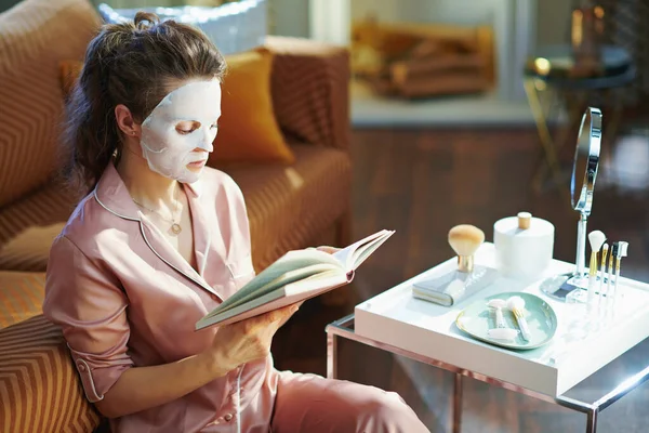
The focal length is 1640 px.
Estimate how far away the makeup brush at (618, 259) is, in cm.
281.8
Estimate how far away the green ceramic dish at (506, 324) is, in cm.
278.5
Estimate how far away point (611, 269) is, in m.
2.86
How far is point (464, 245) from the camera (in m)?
2.94
